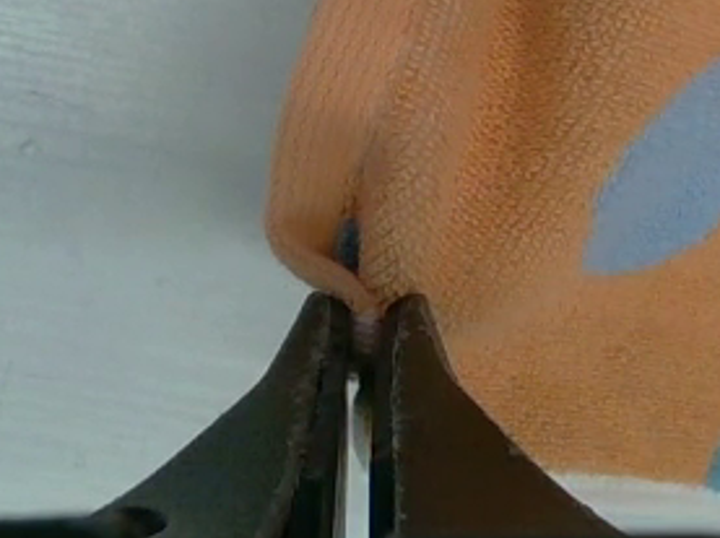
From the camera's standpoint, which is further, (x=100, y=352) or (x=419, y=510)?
(x=100, y=352)

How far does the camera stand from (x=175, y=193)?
0.180 meters

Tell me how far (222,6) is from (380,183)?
0.040 m

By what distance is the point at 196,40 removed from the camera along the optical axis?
168 millimetres

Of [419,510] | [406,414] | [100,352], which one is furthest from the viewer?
[100,352]

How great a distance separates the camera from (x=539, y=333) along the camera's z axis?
0.185 m

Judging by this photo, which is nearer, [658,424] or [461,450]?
[461,450]

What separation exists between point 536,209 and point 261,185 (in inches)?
1.93

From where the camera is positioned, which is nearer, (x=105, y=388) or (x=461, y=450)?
(x=461, y=450)

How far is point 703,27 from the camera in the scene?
0.159 m

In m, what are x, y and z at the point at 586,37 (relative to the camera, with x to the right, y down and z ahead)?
(0.036, -0.037, 0.157)

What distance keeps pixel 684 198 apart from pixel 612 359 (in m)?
0.035

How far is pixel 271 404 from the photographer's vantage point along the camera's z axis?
0.104m

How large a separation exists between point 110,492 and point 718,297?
124 millimetres

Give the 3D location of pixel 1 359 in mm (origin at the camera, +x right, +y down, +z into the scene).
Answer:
(-65, 16, 192)

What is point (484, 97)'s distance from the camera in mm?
162

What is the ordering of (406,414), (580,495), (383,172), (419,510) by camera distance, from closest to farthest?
(419,510), (406,414), (383,172), (580,495)

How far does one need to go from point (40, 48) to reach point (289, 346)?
0.251ft

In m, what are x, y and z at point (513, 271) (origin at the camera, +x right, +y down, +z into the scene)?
(0.026, 0.000, 0.172)

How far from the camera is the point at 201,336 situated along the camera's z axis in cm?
19.4

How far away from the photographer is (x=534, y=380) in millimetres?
191

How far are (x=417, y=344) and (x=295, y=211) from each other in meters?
0.047

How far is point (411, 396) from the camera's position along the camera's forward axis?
105mm
